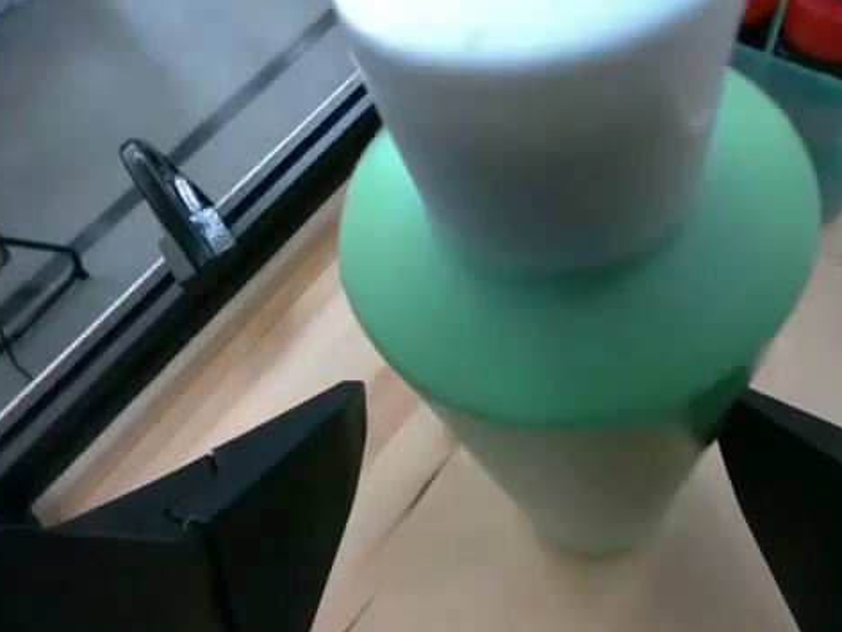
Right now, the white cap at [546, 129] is 7cm from the gripper tips.
